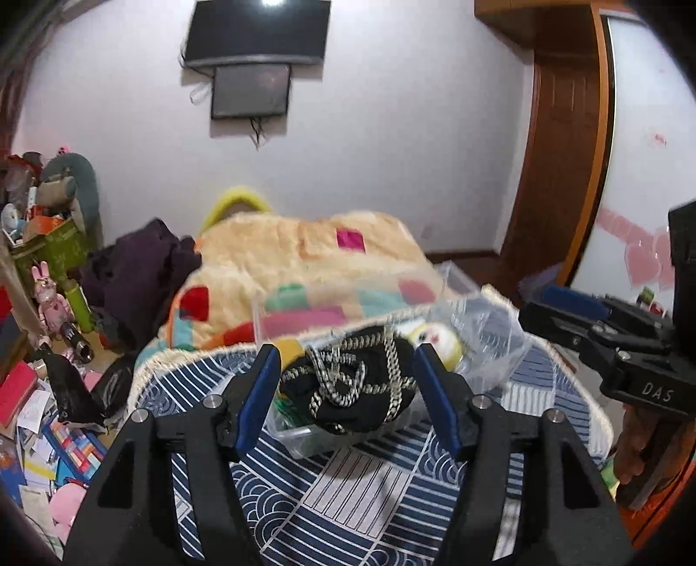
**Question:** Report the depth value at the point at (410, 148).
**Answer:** It's about 1496 millimetres away.

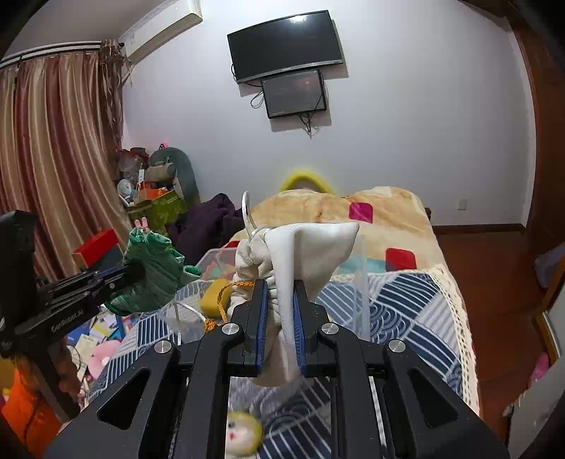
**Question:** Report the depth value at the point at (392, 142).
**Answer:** It's about 1201 millimetres away.

